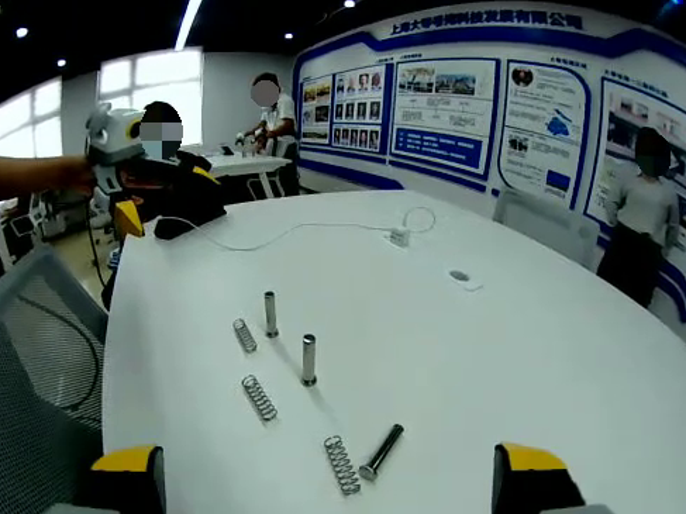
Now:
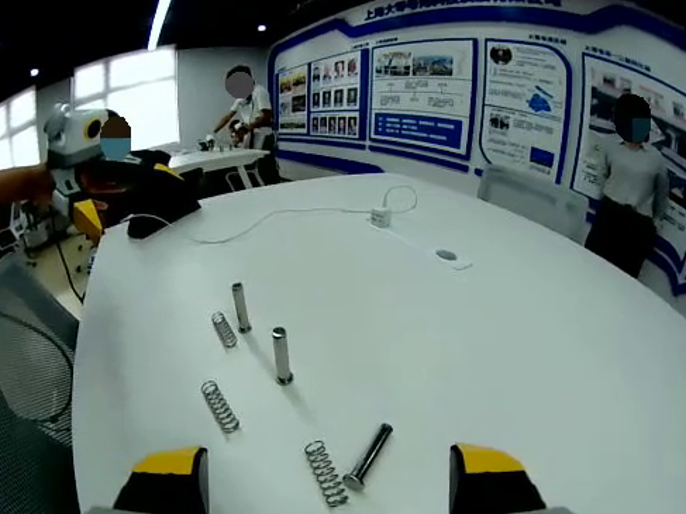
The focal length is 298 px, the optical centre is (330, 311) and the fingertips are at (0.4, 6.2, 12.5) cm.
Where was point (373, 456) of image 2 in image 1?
[386, 452]
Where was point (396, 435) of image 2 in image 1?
[405, 435]
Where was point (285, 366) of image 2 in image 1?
[310, 369]
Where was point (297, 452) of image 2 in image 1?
[317, 445]
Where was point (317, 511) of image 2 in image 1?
[332, 498]
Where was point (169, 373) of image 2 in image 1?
[199, 371]
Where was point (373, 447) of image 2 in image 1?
[386, 444]
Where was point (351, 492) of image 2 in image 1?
[364, 481]
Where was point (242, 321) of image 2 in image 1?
[271, 326]
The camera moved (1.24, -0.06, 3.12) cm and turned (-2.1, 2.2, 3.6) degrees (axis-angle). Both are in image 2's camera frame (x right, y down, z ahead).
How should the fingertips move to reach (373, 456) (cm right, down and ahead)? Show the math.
Same point in image 1: (386, 452)
Lens distortion: large, but it mostly cancels out here
With the camera's turn undone = (386, 452) rotated by (2.1, -2.2, -3.6) degrees = (382, 435)
Parallax in y = 435 - 456 = -21 px
Pixels from centre = 435 - 311 = 124 px
Depth = (focal length * move down - pixels from centre * move ahead) / parallax = (298 * (-0.06) - 124 * 3.12) / (-21) = (-17.88 - 386.88) / (-21) = -404.76 / (-21) = 19.3 cm
Right of the camera ~ 3.1 cm
Down from the camera ~ 10.4 cm
Offset = (right, down, depth) - fingertips = (3.1, 10.4, 19.3) - (0.4, 6.2, 12.5) = (2.7, 4.2, 6.8) cm
Would the fingertips close on that exact spot? no
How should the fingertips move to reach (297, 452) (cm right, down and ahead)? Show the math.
Same point in image 1: (317, 445)
Lens distortion: too large to triangulate
Depth by eye ~ 20.9 cm
Right of the camera ~ -2.5 cm
Down from the camera ~ 10.8 cm
Offset = (right, down, depth) - fingertips = (-2.5, 10.8, 20.9) - (0.4, 6.2, 12.5) = (-2.9, 4.6, 8.4) cm
Would the fingertips close on that exact spot? no
